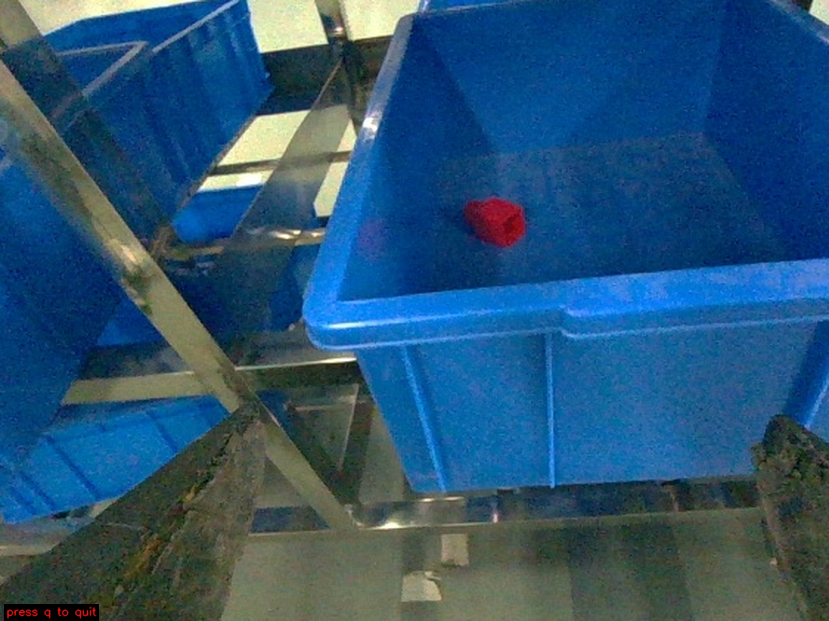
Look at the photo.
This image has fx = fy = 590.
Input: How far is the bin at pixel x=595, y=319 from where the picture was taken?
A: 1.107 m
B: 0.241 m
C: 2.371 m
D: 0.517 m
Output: B: 0.241 m
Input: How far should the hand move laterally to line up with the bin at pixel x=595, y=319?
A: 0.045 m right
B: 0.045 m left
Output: A: 0.045 m right
